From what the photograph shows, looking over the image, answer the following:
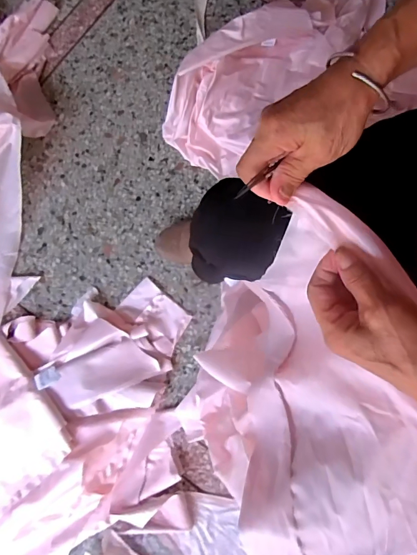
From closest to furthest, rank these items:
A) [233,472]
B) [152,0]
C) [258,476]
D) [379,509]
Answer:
[379,509]
[258,476]
[233,472]
[152,0]

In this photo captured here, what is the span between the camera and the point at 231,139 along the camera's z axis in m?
0.81

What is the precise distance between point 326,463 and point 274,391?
0.09m

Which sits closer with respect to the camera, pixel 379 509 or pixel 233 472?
pixel 379 509

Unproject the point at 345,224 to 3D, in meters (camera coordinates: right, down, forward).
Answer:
(0.116, -0.046, 0.317)

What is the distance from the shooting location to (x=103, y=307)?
2.904 feet

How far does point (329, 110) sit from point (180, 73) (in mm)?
579

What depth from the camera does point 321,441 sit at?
40.8 cm

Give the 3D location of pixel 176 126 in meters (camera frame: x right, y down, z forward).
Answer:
(-0.066, -0.330, 0.821)

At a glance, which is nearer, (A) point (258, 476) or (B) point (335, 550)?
(B) point (335, 550)

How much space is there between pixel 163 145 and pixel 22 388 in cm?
56.6

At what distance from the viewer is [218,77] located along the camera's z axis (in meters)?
0.77

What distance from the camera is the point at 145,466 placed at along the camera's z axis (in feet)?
2.83

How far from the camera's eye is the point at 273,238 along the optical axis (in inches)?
15.11

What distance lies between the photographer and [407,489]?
0.36 m

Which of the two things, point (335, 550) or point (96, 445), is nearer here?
point (335, 550)

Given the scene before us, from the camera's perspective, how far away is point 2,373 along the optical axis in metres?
0.88

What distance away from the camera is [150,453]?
867 millimetres

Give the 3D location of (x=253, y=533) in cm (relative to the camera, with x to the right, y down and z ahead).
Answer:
(4.8, 23.8, 42.3)

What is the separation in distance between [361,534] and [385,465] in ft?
0.22

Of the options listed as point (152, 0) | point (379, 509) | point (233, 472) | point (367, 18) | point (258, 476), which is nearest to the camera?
point (379, 509)

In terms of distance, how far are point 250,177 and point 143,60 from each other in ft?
2.54

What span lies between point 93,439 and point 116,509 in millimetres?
136
